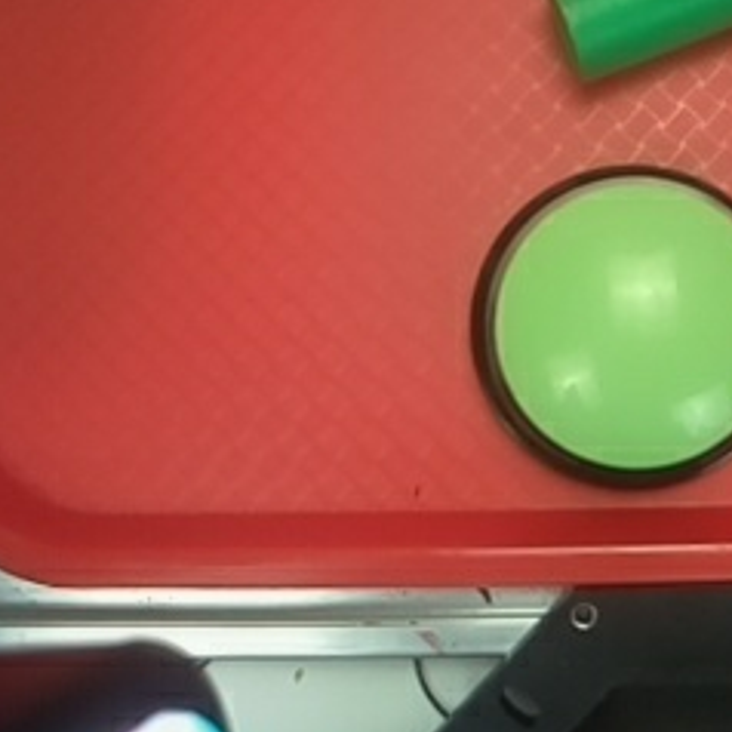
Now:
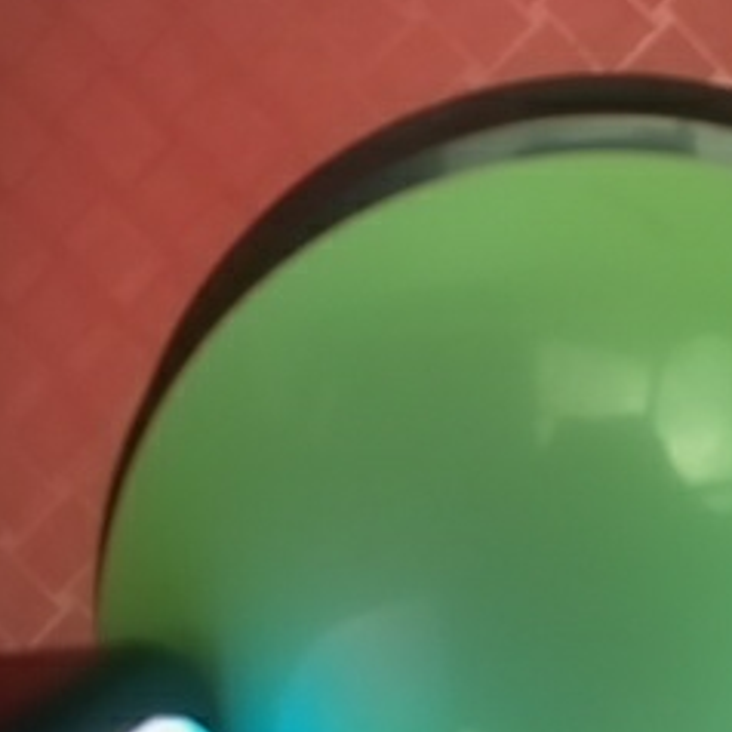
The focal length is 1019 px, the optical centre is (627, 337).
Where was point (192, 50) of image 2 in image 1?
[482, 163]
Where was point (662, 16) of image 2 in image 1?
[641, 145]
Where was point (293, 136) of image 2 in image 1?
[518, 191]
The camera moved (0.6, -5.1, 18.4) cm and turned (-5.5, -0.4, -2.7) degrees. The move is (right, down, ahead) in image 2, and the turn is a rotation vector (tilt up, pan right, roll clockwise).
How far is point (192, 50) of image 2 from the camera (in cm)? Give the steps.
In image 1: (482, 163)
Lens distortion: too large to triangulate
Depth by eye ≈ 9.5 cm
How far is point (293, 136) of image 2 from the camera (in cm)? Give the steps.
In image 1: (518, 191)
Lens distortion: small
Without the rotation = (518, 191) rotated by (5.5, 0.4, 2.7) degrees = (533, 85)
Parallax in x = 533 - 293 = 240 px
Pixels from centre = 533 - 627 = -94 px
Depth = (focal length × move right - pixels from centre × move ahead) / parallax = (1019 × 0.6 - (-94) × 18.4) / 240 = (611.4 - (-1729.6)) / 240 = 2341 / 240 = 9.8 cm
